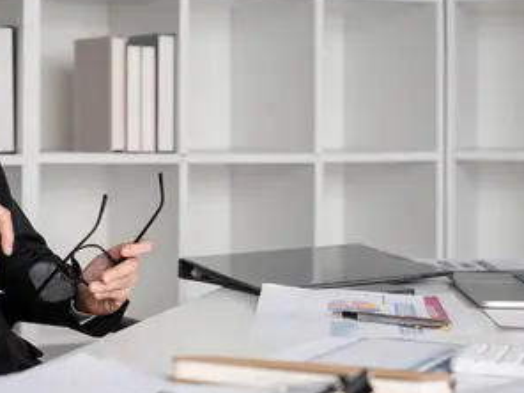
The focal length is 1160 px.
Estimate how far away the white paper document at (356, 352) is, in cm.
112.1
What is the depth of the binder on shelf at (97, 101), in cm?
285.7
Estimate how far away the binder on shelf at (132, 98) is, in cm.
281.8
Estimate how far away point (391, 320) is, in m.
1.37
